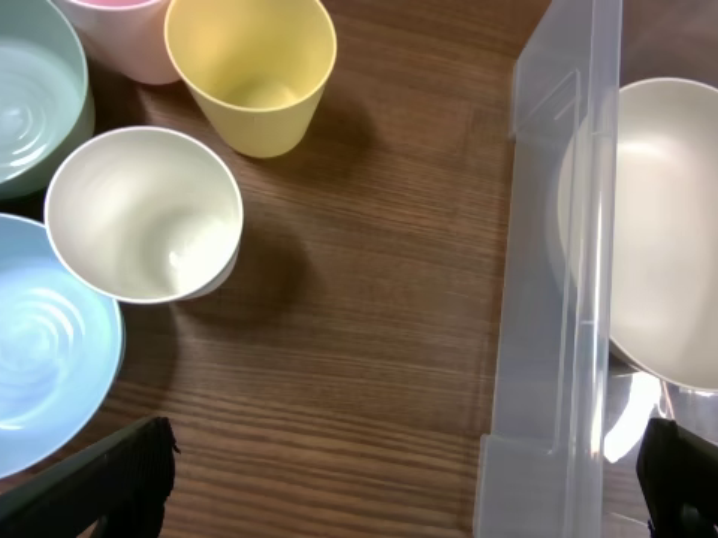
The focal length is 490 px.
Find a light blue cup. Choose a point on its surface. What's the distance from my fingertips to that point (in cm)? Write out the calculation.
Where the fingertips would meet: at (404, 441), depth ~ 9.5 cm
Light blue cup: at (24, 328), depth ~ 25.4 cm
Ahead = object depth - fingertip depth = 25.4 - 9.5 = 15.9 cm
Right of the fingertips ~ -20.3 cm
Down from the fingertips ~ -0.3 cm
Distance = sqrt(ahead**2 + right**2 + down**2) = sqrt(15.9**2 + (-20.3)**2 + (-0.3)**2) = 25.8 cm
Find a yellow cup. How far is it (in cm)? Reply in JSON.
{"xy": [250, 47], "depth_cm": 27.8}
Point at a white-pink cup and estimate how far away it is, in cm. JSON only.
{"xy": [117, 24], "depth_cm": 22.6}
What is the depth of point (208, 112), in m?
0.24
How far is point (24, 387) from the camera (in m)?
0.25
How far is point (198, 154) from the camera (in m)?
0.22
